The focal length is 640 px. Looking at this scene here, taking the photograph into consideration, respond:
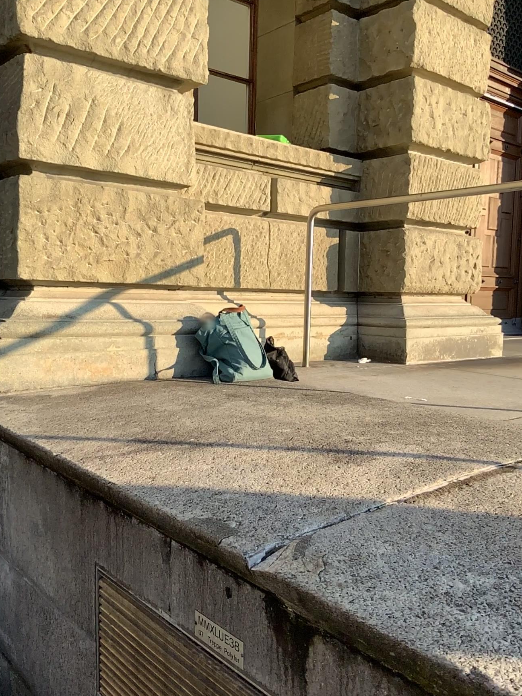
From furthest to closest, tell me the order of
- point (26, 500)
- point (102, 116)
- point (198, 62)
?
1. point (198, 62)
2. point (102, 116)
3. point (26, 500)

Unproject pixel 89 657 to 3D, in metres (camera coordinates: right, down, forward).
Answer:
(-0.53, 0.95, 1.99)

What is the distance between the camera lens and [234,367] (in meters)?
3.06

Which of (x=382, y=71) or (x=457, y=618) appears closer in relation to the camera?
(x=457, y=618)

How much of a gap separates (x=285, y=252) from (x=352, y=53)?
156cm

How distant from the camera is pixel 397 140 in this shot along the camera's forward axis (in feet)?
14.8

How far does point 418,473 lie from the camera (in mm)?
1544

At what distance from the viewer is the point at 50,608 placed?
2.21 m

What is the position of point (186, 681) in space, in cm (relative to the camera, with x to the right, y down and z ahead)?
(-18, 79, 153)

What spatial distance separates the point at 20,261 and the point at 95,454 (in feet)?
4.46

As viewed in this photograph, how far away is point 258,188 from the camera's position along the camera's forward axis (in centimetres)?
415

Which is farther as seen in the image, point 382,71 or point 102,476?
point 382,71

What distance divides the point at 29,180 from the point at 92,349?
77 cm

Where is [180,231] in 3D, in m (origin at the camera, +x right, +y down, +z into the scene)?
(-0.41, -0.59, 3.26)

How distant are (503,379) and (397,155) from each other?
1.93m

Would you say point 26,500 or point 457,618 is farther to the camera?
point 26,500

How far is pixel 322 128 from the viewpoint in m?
4.68

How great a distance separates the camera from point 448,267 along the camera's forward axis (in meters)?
4.74

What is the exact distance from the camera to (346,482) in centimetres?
148

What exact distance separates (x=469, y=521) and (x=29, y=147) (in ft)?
7.71

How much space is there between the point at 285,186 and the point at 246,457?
2982mm

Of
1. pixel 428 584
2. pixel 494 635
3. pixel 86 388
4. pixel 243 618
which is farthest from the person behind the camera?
pixel 86 388

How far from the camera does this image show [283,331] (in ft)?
14.0
